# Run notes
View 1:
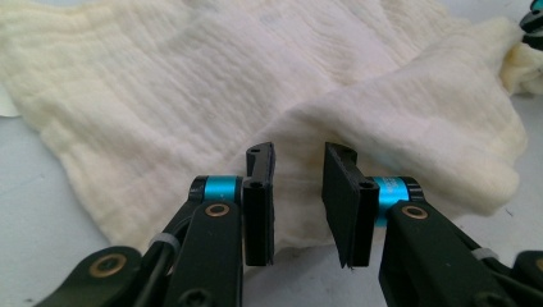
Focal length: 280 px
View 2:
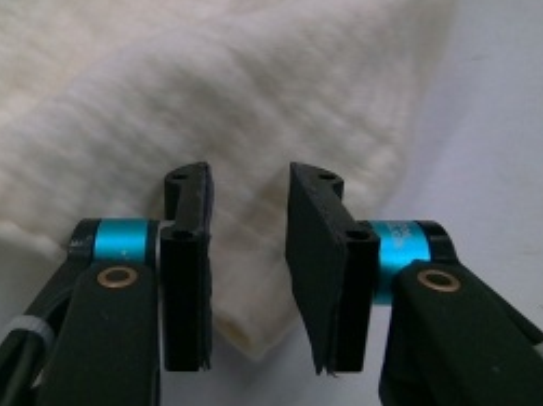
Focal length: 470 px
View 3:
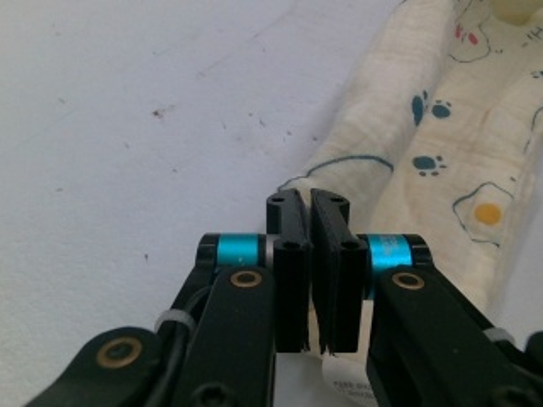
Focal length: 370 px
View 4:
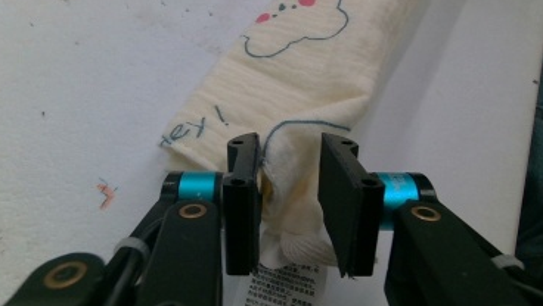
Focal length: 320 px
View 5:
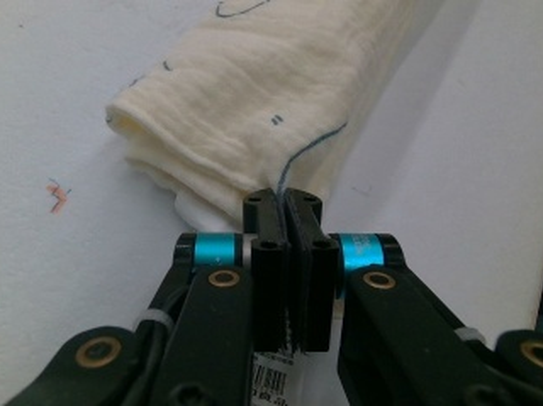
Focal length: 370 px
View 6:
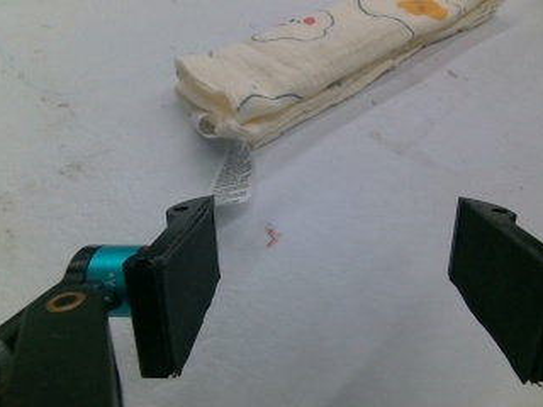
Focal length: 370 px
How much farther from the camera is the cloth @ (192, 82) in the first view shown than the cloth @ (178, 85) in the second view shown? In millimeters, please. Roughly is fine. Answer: 38 millimeters
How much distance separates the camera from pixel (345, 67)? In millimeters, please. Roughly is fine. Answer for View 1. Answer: Approximately 162 millimeters
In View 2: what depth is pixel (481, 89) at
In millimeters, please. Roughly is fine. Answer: Approximately 155 millimeters
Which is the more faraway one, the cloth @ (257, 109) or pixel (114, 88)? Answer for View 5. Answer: Pixel (114, 88)
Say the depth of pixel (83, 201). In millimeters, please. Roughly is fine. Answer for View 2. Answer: Approximately 94 millimeters
